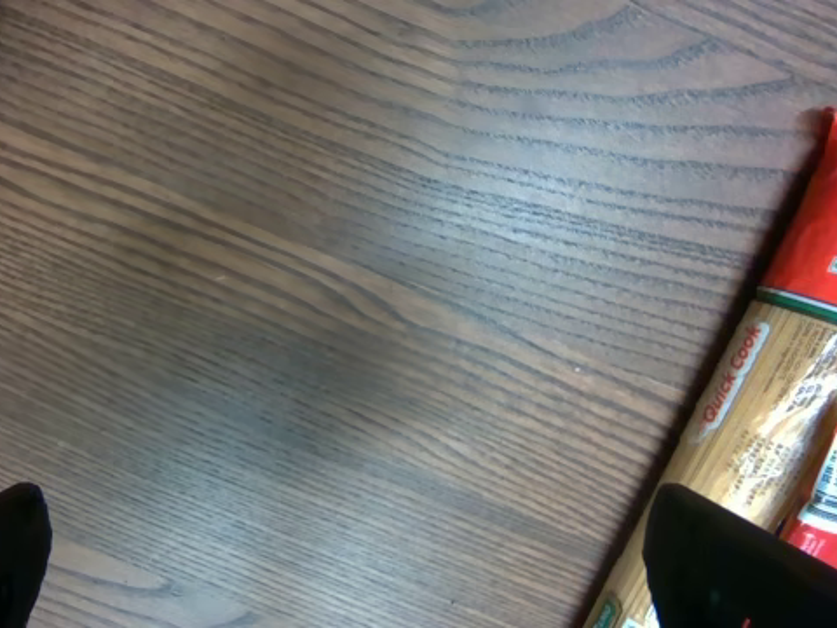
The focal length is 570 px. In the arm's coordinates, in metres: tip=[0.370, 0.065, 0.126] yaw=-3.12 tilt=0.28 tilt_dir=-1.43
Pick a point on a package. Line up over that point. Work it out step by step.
Package: pixel (815, 325)
Going straight down, the gripper lands at: (347, 342)
Offset right in the image ≈ 0.163 m
Offset up in the image ≈ 0.013 m
Image right, in the arm's axes = (cos(yaw), sin(yaw)) = (cos(-3.12), sin(-3.12)) = (-1.000, -0.022)
Image up, in the arm's axes = (-sin(yaw), cos(yaw)) = (0.022, -1.000)
Move = offset right × image right + offset up × image up = 0.163 × (-1.000, -0.022) + 0.013 × (0.022, -1.000) = (-0.163, -0.017) m
New position = tip + move = (0.370, 0.065) + (-0.163, -0.017) = (0.207, 0.048) m
Length of the move = √((-0.163)² + (-0.017)²) = 0.164 m
Lined up already (within 0.02 m)? 0.164 ≥ 0.02, so no
